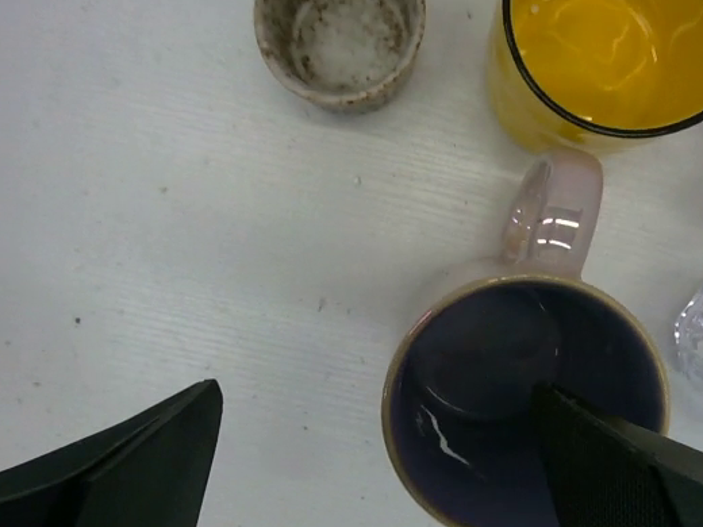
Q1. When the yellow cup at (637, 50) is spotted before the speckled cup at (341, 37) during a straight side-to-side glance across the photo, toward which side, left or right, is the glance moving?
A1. Left

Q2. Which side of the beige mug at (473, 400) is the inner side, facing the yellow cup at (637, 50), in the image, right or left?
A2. Right

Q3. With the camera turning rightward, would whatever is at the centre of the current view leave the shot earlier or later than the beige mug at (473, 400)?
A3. Earlier

